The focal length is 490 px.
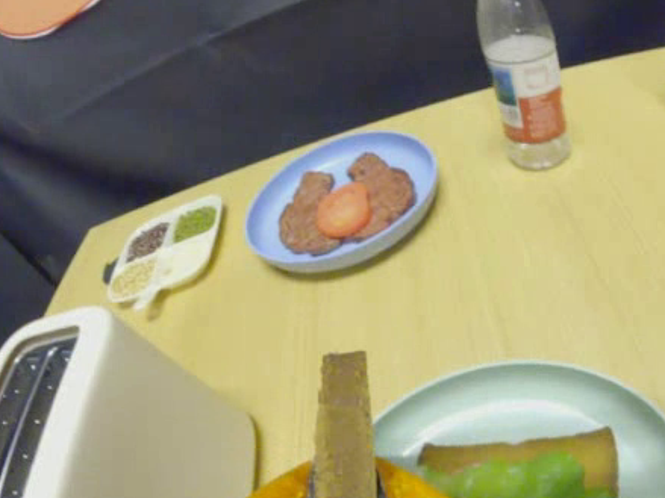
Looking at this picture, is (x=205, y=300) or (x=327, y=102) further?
(x=327, y=102)

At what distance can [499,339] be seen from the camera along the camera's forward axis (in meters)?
0.313

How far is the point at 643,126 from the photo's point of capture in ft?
1.370

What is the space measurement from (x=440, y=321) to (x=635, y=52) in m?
0.635

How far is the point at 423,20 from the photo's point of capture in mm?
612

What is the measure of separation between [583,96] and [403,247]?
320mm

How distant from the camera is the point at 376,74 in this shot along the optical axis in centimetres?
67.6

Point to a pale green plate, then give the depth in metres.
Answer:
(524, 401), 0.260 metres

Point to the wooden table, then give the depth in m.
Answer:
[661,242], 0.313 m

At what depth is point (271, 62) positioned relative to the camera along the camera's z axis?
66.6 centimetres

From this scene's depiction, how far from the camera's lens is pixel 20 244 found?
33.13 inches

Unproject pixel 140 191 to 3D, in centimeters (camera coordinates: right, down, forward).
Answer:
(-33.9, -11.6, 80.7)

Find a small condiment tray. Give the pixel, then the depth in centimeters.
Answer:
(165, 250), 53.8 centimeters

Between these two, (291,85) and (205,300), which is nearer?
(205,300)

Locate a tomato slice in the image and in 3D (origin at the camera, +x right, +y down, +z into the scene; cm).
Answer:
[343,202], at (1.0, -5.1, 46.1)

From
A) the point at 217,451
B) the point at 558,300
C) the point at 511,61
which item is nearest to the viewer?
the point at 217,451

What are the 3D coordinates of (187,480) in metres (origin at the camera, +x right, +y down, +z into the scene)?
(-0.077, 0.138, 0.219)

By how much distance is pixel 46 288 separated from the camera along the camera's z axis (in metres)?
0.882

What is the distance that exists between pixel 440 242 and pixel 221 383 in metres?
0.227

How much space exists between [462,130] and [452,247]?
0.210m

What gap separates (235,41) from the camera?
2.109ft

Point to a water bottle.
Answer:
(521,64)

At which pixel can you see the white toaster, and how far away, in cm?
(85, 462), 16.7 cm
